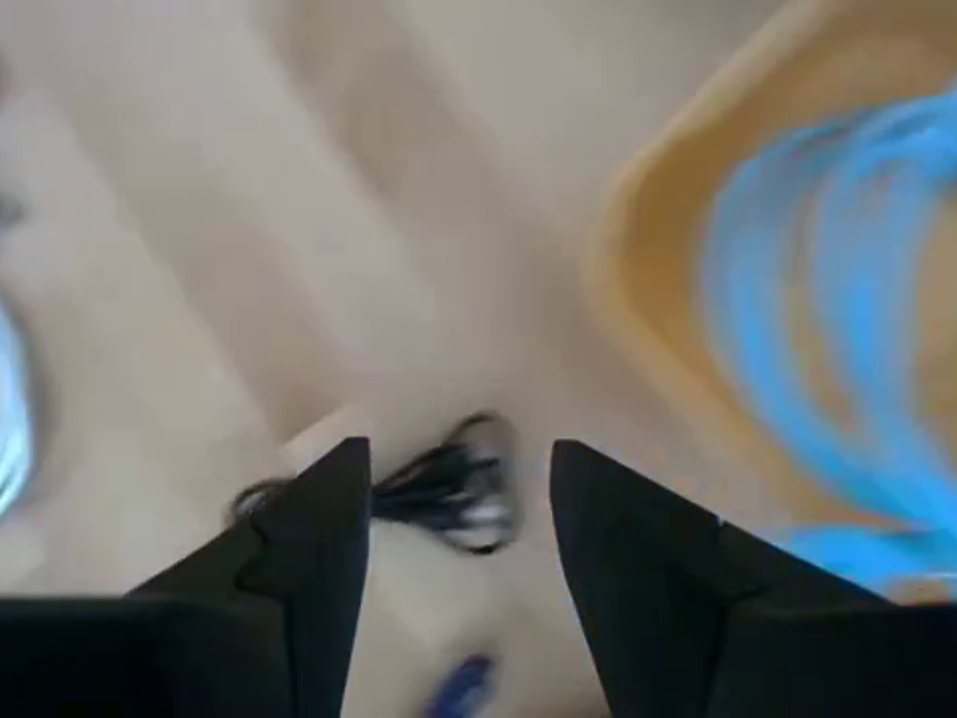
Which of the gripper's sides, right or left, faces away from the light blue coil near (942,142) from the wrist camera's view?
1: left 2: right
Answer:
1
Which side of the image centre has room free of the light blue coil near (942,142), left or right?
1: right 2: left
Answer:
2
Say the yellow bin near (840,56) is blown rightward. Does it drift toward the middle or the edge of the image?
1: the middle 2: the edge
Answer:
2
